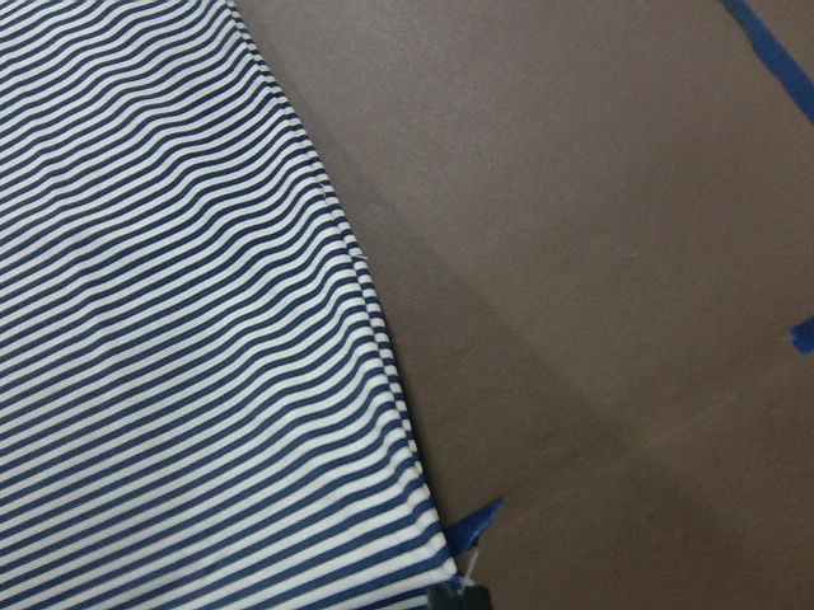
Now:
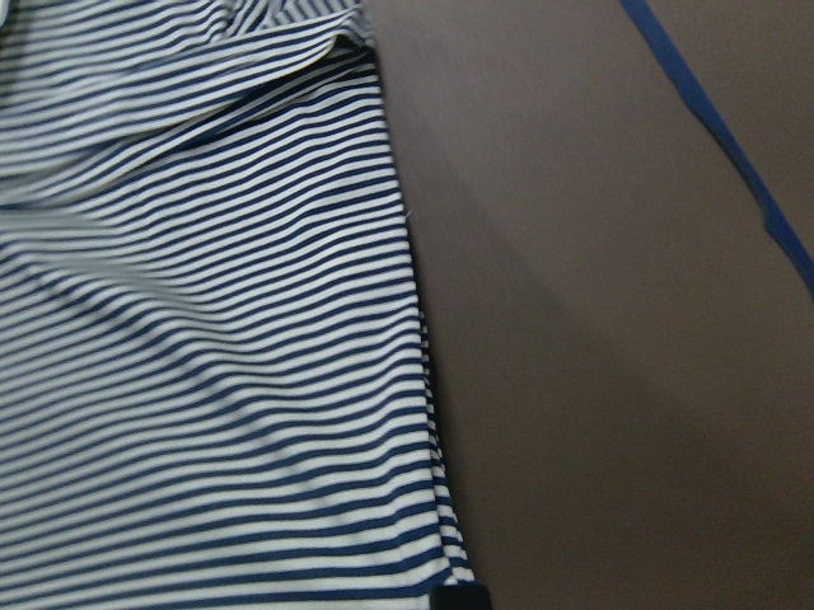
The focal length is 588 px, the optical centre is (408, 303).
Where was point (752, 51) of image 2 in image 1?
out of view
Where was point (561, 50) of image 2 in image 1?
out of view
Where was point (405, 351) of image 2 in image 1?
moved
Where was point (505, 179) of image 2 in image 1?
out of view
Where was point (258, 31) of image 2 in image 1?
out of view
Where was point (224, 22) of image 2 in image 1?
out of view
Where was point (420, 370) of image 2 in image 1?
moved
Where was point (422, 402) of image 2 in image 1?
moved
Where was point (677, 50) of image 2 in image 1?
out of view
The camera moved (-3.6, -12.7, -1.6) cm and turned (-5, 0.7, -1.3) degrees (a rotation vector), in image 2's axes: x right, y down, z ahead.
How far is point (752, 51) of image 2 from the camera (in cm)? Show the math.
In image 1: out of view, so can't triangulate
Depth ≈ 25.6 cm
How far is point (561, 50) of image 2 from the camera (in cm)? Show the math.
In image 1: out of view, so can't triangulate
Depth ≈ 26.6 cm
